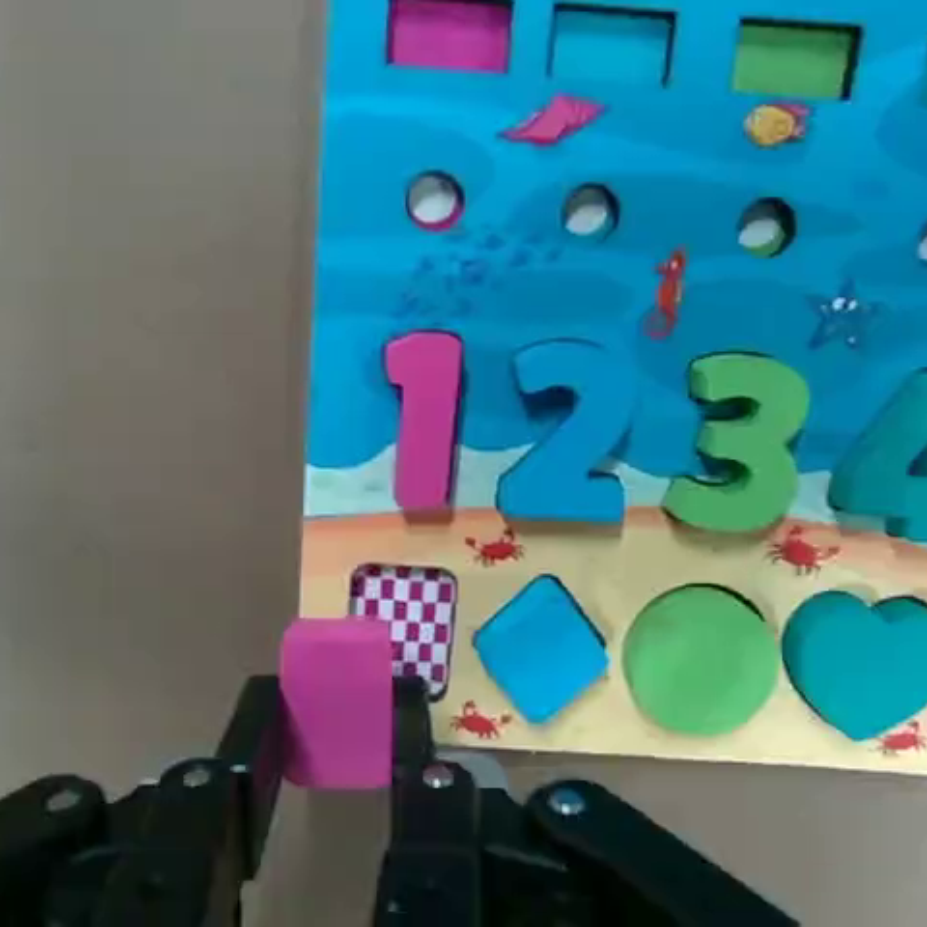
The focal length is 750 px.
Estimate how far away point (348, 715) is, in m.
0.145
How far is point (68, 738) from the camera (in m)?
0.184
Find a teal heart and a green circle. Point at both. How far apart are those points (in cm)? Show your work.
Teal heart: pixel (868, 665), depth ~ 16.6 cm
Green circle: pixel (700, 657), depth ~ 16.6 cm
Difference across the image ~ 3.8 cm
Depth difference = 16.6 - 16.6 = 0.0 cm
Total distance = sqrt(difference across the image**2 + depth difference**2) = sqrt(3.8**2 + 0.0**2) = 3.8 cm
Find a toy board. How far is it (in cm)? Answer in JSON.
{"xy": [649, 477], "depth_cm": 16.3}
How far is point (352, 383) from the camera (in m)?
0.159
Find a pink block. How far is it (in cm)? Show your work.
Location: (335, 661)
Edge pixels: (337, 620), (337, 788)
Span in pixels = 788 - 620 = 168 px
True span ~ 3.4 cm
Distance from the camera = focal length * true span / span in pixels = 750 * 3.4 / 168 = 15.2 cm
